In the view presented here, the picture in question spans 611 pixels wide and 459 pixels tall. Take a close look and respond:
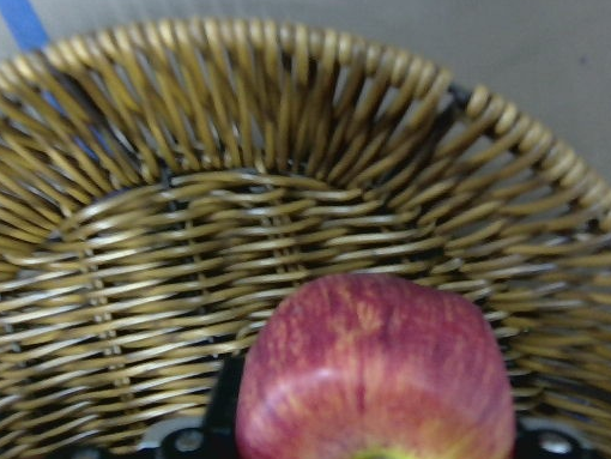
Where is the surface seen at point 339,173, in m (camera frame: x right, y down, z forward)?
(0.010, -0.017, 0.166)

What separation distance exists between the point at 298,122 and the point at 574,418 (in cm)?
12.0

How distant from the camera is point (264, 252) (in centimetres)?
17.5

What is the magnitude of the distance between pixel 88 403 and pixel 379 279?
114 millimetres

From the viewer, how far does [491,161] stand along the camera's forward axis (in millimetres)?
151

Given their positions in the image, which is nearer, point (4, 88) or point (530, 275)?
point (4, 88)

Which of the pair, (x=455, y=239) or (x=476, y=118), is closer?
(x=476, y=118)

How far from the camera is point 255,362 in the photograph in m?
0.12

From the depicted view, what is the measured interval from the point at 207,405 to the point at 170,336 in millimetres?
58

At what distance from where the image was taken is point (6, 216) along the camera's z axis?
163 mm

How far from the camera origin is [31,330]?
0.586 feet

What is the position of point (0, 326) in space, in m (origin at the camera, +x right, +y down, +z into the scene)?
(-0.098, 0.031, 0.178)

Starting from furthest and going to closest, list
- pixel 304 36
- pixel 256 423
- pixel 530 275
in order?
pixel 530 275
pixel 304 36
pixel 256 423

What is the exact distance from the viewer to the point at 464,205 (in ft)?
0.53

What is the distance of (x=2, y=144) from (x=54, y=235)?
0.03 meters

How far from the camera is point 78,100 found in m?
0.15

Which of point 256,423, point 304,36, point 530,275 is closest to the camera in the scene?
point 256,423

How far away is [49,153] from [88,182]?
0.01 meters

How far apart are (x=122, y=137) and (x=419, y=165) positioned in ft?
0.28

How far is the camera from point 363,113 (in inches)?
5.82

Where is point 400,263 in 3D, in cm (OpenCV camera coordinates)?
(3.0, 1.0, 17.3)

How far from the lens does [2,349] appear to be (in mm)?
179

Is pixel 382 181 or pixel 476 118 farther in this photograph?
pixel 382 181
